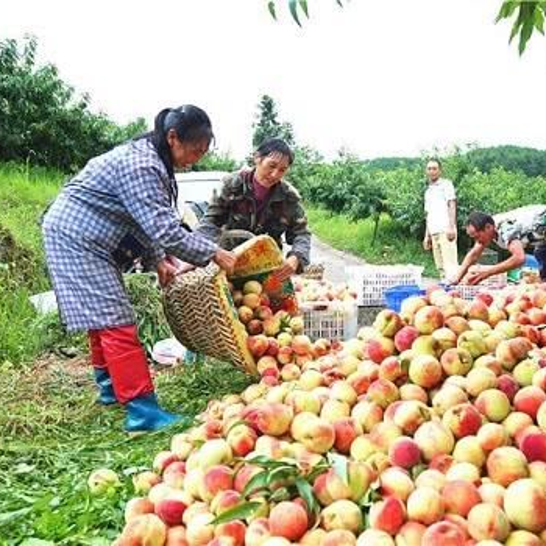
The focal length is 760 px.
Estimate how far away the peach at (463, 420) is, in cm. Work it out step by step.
Edge pixels: (443, 420), (482, 420)
Actual size ≈ 10.2 cm
Apparent size = 482 - 443 = 39 px
Depth = focal length × actual size / apparent size = 760 × 10.2 / 39 = 198.8 cm
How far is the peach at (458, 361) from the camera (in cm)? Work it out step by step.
Edge pixels: (440, 361), (473, 361)
Actual size ≈ 9.9 cm
Apparent size = 473 - 440 = 33 px
Depth = focal length × actual size / apparent size = 760 × 9.9 / 33 = 228.0 cm
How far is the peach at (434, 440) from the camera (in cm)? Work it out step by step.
Edge pixels: (427, 421), (445, 455)
Actual size ≈ 9.8 cm
Apparent size = √((445 - 427)² + (455 - 421)²) = 38 px
Depth = focal length × actual size / apparent size = 760 × 9.8 / 38 = 196.0 cm
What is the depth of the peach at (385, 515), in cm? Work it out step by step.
Edge pixels: (391, 495), (391, 535)
Actual size ≈ 9.0 cm
Apparent size = 535 - 495 = 40 px
Depth = focal length × actual size / apparent size = 760 × 9.0 / 40 = 171.0 cm
